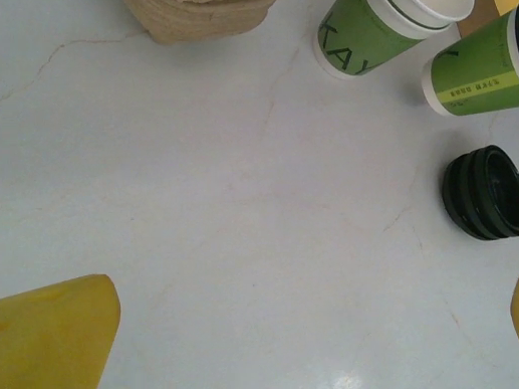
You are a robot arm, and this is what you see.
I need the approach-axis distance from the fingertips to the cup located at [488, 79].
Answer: 236mm
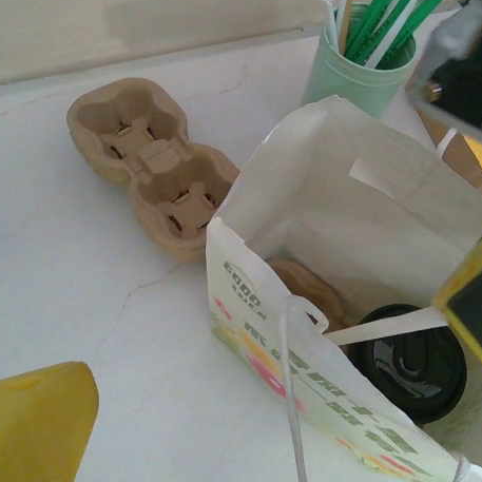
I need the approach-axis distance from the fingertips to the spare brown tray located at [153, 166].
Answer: 323mm
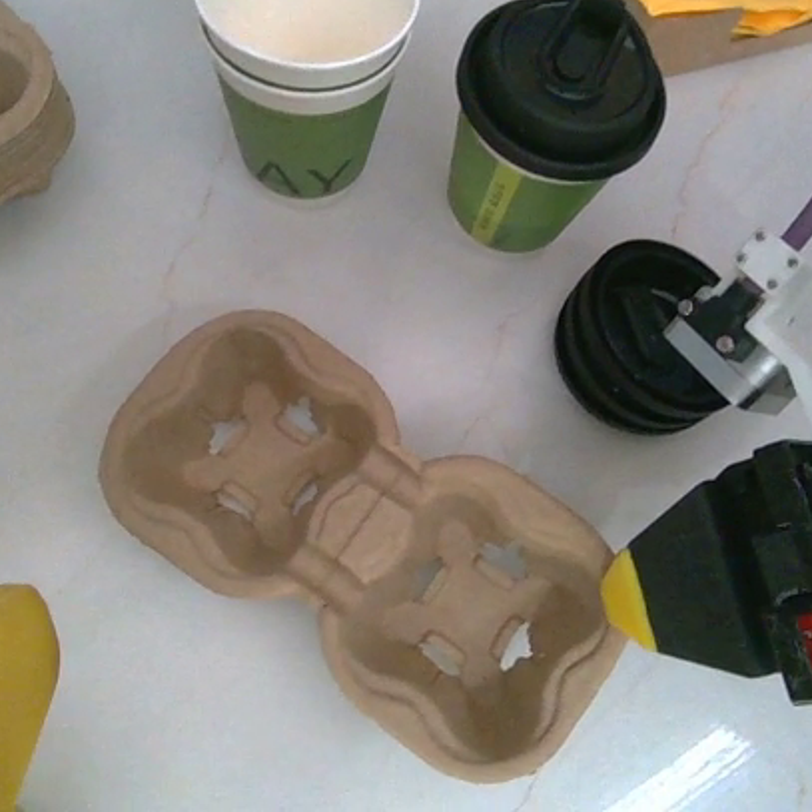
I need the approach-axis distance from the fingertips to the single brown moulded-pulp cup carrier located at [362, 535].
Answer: 176mm
